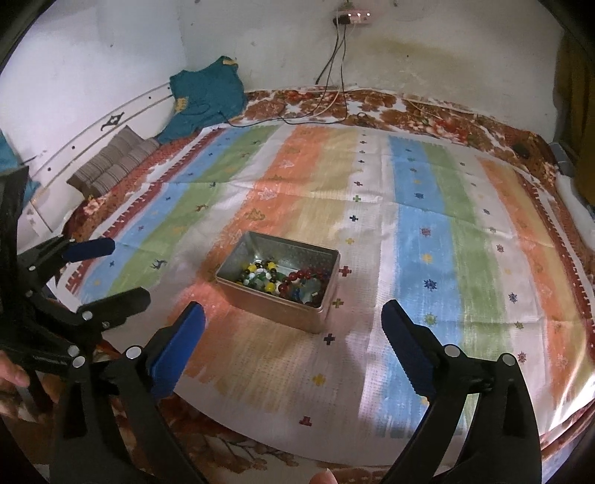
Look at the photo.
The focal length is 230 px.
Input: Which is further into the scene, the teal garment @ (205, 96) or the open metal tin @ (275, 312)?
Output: The teal garment, it's more distant.
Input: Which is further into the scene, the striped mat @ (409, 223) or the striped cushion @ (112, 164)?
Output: The striped cushion, it's more distant.
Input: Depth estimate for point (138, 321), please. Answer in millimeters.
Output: It's 280 millimeters away.
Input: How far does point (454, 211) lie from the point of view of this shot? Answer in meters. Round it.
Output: 0.41 meters or so.
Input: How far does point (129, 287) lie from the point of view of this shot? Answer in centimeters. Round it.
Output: 33 centimeters from the camera.
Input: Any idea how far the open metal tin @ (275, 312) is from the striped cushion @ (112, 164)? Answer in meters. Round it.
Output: roughly 0.88 meters
